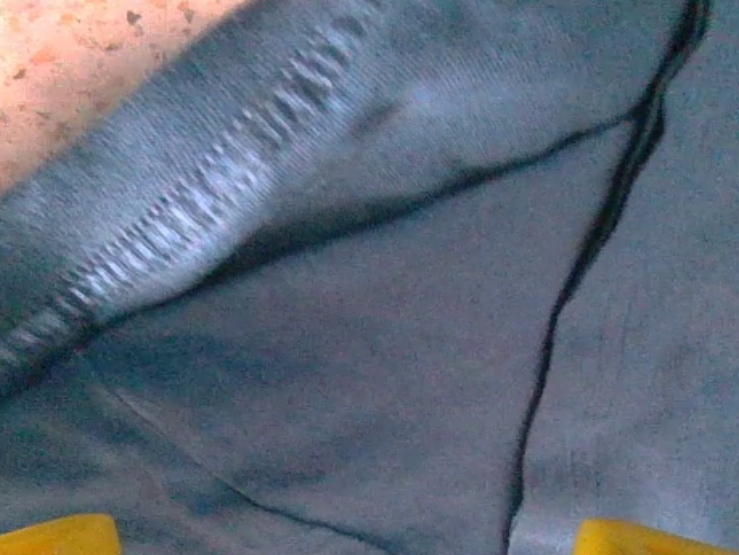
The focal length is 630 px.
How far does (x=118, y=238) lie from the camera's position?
10.5cm

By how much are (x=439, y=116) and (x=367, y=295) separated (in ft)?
0.124

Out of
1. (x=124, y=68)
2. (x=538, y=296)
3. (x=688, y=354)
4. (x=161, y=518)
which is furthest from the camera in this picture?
(x=688, y=354)

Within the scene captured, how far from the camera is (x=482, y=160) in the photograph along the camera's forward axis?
13.1 centimetres

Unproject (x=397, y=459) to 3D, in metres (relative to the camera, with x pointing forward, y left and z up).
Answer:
(0.146, -0.007, -0.043)

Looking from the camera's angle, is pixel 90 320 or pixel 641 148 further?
pixel 641 148

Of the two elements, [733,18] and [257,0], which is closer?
[257,0]

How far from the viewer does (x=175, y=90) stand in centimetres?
10.6

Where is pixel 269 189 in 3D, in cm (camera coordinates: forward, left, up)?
(11.3, 1.8, 1.6)

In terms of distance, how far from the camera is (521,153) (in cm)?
13.4

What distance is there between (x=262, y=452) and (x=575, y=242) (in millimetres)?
85

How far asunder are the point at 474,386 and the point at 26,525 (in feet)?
0.330

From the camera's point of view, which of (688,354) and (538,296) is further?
(688,354)

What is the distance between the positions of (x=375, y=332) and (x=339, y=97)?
0.162ft

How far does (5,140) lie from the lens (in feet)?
0.329

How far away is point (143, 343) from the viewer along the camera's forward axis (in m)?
0.120

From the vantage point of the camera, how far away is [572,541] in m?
0.173

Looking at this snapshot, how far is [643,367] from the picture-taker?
0.164 m

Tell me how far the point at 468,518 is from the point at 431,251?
7.3cm

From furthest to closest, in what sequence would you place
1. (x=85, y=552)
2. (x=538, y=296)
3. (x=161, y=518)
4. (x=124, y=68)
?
1. (x=538, y=296)
2. (x=161, y=518)
3. (x=124, y=68)
4. (x=85, y=552)

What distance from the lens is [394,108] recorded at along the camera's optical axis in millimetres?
118

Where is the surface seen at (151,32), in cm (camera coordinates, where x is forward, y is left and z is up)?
(10.3, 3.6, 4.0)
